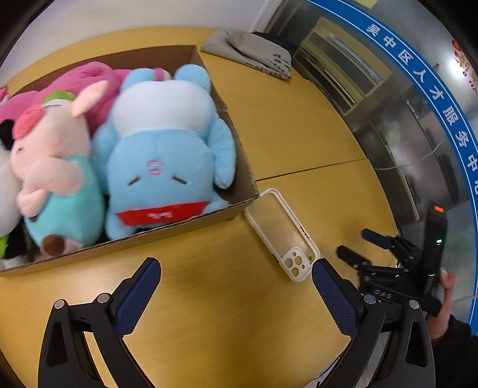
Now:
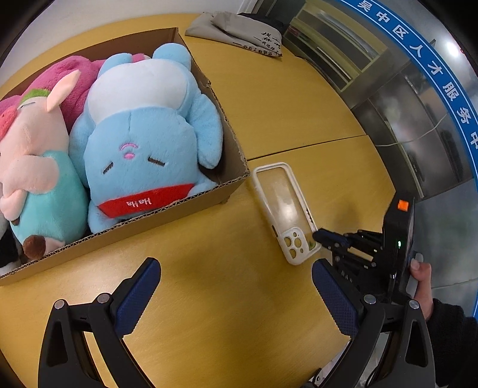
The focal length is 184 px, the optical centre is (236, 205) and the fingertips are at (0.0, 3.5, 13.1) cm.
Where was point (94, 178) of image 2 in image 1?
[119, 188]
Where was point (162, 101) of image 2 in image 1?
[186, 124]
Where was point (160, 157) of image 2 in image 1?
[183, 176]
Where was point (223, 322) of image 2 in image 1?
[223, 327]
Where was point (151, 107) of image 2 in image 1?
[177, 129]
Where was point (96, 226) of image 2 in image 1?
[114, 232]
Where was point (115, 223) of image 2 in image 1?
[135, 231]
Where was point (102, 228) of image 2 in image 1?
[120, 234]
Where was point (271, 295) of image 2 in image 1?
[269, 306]
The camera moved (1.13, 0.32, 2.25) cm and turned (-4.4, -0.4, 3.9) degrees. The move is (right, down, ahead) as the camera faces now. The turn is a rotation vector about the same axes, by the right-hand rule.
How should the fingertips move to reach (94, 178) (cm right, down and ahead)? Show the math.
Match in image 1: (119, 188)
Lens distortion: too large to triangulate
Depth by eye ≈ 11.8 cm
Right of the camera ≈ -11.8 cm
Down from the camera ≈ -2.3 cm
From the fingertips = (right, down, depth) - fingertips = (-11.8, -2.3, 11.8) - (0.0, 3.5, 13.1) = (-11.8, -5.8, -1.3) cm
Is that point where the fingertips would close? no
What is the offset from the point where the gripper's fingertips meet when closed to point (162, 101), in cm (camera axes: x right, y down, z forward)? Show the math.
Match in image 1: (186, 124)
Lens distortion: too large to triangulate
Depth by eye ≈ 12.6 cm
Right of the camera ≈ -6.2 cm
Down from the camera ≈ -8.7 cm
From the fingertips = (right, down, depth) - fingertips = (-6.2, -8.7, 12.6) - (0.0, 3.5, 13.1) = (-6.2, -12.2, -0.5) cm
Is that point where the fingertips would close? no
